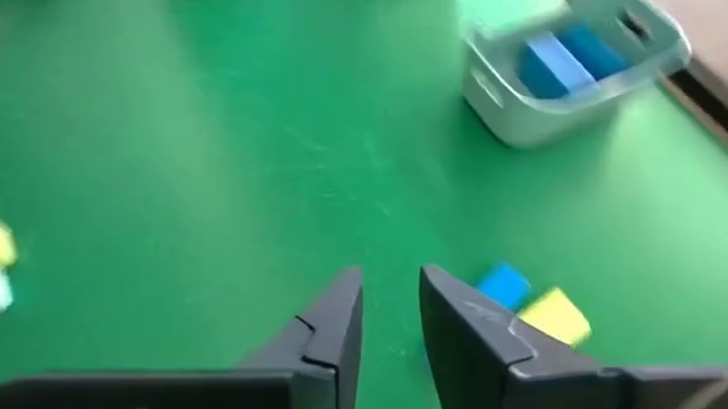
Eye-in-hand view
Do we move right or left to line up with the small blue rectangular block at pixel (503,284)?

Right.

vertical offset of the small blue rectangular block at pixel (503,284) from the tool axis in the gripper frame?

Down 0.076 m.

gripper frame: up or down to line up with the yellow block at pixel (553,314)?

Down.

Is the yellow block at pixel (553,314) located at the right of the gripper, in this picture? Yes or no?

Yes.

